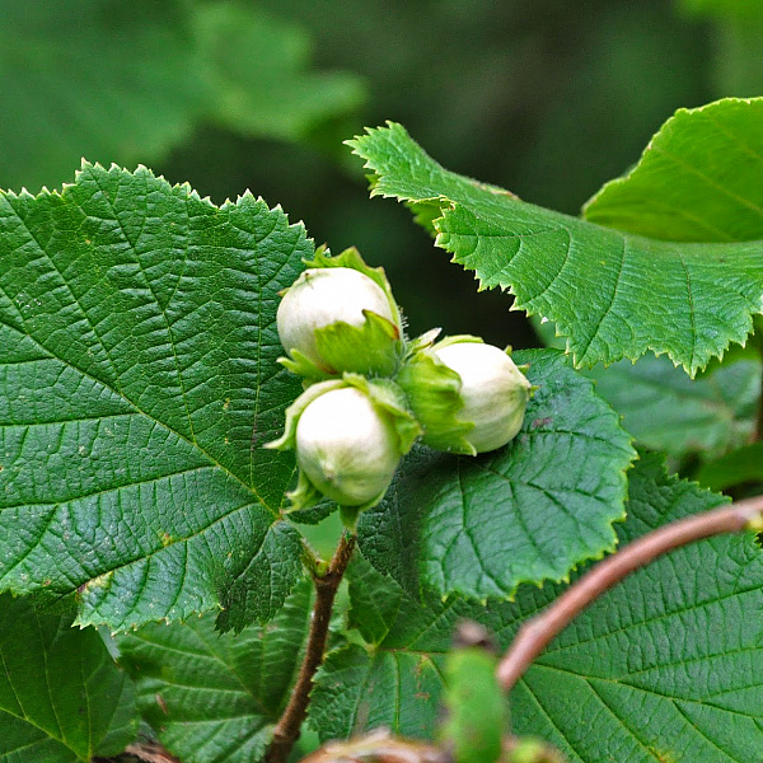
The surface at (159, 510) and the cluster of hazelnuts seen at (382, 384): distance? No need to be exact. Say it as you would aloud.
five centimetres
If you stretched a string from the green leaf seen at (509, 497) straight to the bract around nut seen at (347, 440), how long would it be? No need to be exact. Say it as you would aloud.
three centimetres
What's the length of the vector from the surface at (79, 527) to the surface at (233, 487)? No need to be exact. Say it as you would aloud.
three centimetres
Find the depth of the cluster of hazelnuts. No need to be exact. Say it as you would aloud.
twenty-three centimetres
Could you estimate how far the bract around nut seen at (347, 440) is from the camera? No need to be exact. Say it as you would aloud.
twenty-two centimetres
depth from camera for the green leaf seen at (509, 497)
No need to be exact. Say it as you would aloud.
twenty-four centimetres
